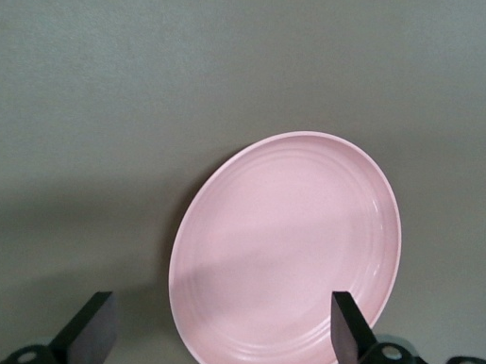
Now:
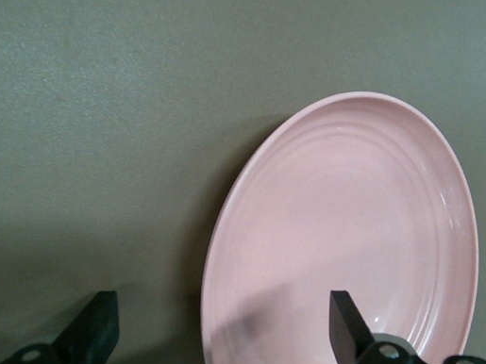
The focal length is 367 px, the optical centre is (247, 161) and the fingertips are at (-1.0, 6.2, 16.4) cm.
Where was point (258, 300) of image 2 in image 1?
[218, 260]
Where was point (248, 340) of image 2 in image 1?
[208, 287]
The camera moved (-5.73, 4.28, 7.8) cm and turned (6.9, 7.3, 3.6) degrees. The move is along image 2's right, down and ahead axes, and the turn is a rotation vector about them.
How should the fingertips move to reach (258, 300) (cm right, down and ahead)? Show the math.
In image 1: (218, 260)
Lens distortion: small
With the camera's turn undone = (218, 260) rotated by (-6.9, -7.3, -3.6) degrees = (176, 315)
Disparity in x = 176 - 258 = -82 px
Pixels from centre = 176 - 247 = -71 px
Depth = (focal length * move right - pixels from centre * move ahead) / disparity = (367 * (-5.73) - (-71) * 7.8) / (-82) = (-2102.91 - (-553.8)) / (-82) = -1549.11 / (-82) = 18.9 cm
Right of the camera = (x - centre x) * depth / focal length = (258 - 247) * 18.9 / 367 = 0.6 cm
Down from the camera = (y - centre y) * depth / focal length = (300 - 161) * 18.9 / 367 = 7.2 cm
Offset = (right, down, depth) - fingertips = (0.6, 7.2, 18.9) - (-1.0, 6.2, 16.4) = (1.6, 1.0, 2.5) cm
If I closed now, would that point be between the fingertips? no
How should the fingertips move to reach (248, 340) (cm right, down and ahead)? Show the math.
In image 1: (208, 287)
Lens distortion: small
With the camera's turn undone = (208, 287) rotated by (-6.9, -7.3, -3.6) degrees = (167, 346)
Disparity in x = 167 - 248 = -81 px
Pixels from centre = 167 - 247 = -80 px
Depth = (focal length * move right - pixels from centre * move ahead) / disparity = (367 * (-5.73) - (-80) * 7.8) / (-81) = (-2102.91 - (-624)) / (-81) = -1478.91 / (-81) = 18.3 cm
Right of the camera = (x - centre x) * depth / focal length = (248 - 247) * 18.3 / 367 = 0.0 cm
Down from the camera = (y - centre y) * depth / focal length = (340 - 161) * 18.3 / 367 = 8.9 cm
Offset = (right, down, depth) - fingertips = (0.0, 8.9, 18.3) - (-1.0, 6.2, 16.4) = (1.0, 2.7, 1.9) cm
If I closed now, would that point be between the fingertips? no
